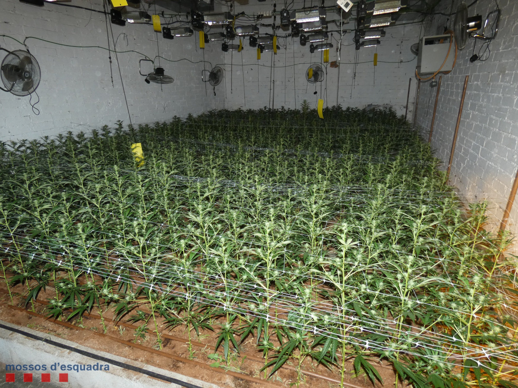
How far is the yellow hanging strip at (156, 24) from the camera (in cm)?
630.9
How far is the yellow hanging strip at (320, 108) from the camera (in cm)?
531.2
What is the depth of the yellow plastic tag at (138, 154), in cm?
450.0
